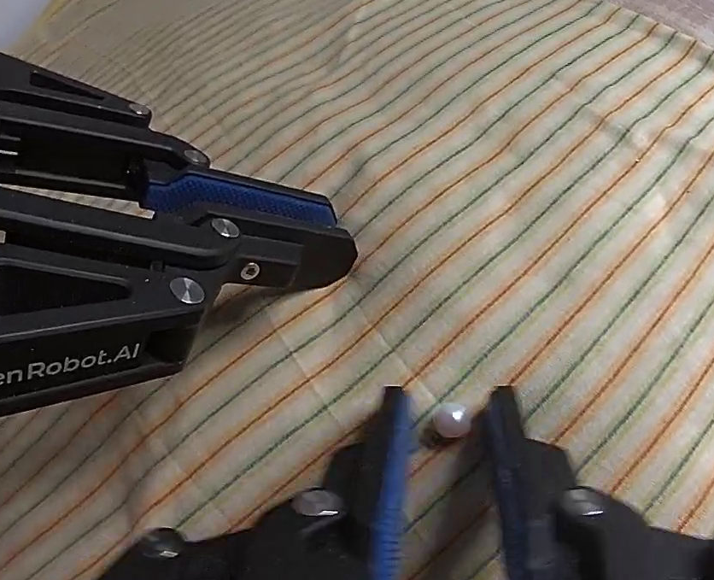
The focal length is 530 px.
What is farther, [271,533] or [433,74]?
[433,74]

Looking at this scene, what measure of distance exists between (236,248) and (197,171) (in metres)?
0.032

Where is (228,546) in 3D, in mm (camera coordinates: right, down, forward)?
(-21, 40, 74)

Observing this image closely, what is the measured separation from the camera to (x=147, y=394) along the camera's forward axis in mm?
146

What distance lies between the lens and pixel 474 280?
0.463 feet

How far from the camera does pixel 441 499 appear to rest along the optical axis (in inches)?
4.48

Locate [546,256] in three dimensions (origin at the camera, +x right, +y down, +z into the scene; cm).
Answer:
(5.3, -0.9, 14.0)

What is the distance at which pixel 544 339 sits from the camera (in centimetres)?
12.7

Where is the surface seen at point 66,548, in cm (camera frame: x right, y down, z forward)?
(-9.1, 7.7, 12.8)

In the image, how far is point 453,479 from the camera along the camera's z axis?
0.379 ft

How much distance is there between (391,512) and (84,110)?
5.08 inches

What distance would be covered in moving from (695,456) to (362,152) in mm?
137

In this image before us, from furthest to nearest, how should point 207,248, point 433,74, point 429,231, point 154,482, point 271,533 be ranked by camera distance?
point 433,74 > point 429,231 > point 154,482 > point 207,248 > point 271,533

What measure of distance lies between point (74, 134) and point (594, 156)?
0.507ft

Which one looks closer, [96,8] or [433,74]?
[433,74]

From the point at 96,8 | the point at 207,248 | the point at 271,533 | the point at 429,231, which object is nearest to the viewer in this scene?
the point at 271,533

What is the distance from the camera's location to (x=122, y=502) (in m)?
0.132

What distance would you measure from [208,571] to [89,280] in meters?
0.051

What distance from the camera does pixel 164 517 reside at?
0.414 feet

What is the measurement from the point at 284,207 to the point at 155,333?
0.209 feet

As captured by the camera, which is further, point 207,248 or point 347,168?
point 347,168

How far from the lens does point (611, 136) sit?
156mm

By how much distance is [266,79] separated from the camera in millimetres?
206
